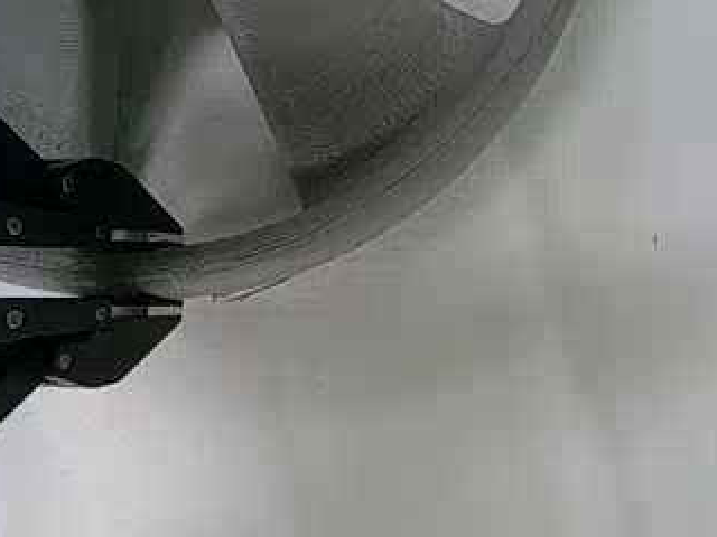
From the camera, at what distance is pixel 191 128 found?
0.606ft

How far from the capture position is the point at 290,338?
190 mm

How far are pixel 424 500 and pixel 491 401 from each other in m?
0.046

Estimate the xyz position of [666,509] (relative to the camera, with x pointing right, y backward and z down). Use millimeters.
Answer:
(122, -184, 96)

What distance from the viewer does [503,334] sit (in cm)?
18.9

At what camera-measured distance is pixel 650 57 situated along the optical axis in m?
0.194

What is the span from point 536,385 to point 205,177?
0.151 m

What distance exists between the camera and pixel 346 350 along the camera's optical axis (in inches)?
7.45

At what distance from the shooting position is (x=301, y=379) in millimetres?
189

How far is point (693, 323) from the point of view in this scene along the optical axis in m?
0.188

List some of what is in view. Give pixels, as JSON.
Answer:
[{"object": "gray spoked wheel", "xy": [348, 90]}]

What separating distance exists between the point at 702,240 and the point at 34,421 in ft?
0.900

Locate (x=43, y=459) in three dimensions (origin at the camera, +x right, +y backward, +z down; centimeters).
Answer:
(-12.2, -19.0, 7.4)

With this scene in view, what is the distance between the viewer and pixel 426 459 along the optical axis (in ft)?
0.613

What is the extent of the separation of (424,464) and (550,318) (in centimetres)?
7.6
